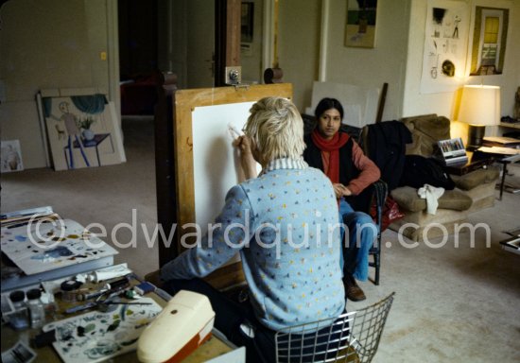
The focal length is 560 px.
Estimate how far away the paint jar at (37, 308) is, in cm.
150.3
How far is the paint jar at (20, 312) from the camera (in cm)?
148.6
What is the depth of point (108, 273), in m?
1.81
